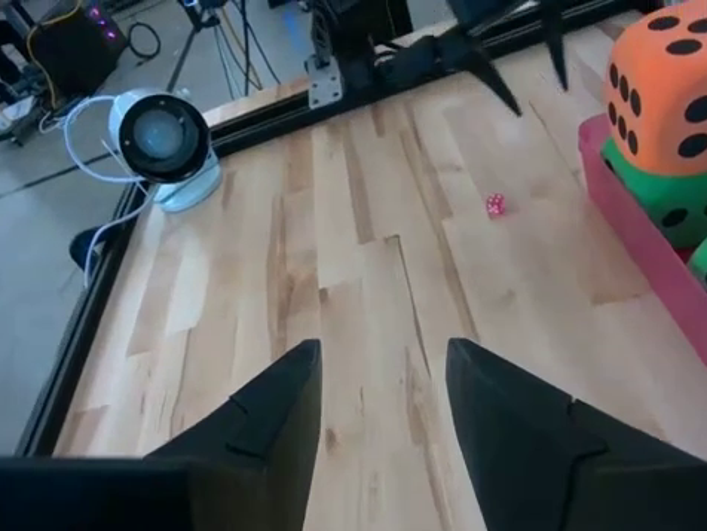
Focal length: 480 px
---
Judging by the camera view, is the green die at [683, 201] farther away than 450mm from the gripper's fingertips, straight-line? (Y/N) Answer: N.
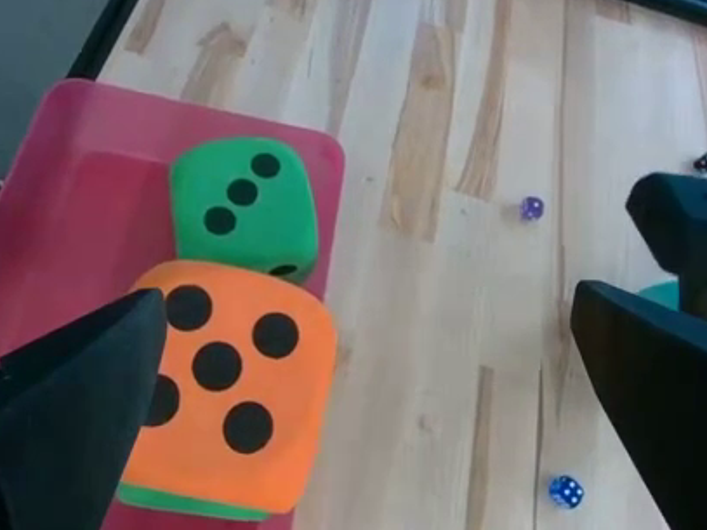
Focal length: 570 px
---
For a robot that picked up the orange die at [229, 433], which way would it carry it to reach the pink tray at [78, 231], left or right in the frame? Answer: Left.
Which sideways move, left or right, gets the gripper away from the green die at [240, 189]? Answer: Right.
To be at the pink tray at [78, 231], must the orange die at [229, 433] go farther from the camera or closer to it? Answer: Farther.
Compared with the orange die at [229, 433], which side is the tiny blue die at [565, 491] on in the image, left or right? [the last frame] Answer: Right.
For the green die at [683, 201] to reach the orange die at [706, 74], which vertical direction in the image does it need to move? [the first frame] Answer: Up.
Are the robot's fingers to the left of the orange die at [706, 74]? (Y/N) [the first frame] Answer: Y.
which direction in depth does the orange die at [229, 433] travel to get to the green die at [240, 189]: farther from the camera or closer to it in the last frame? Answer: Farther.
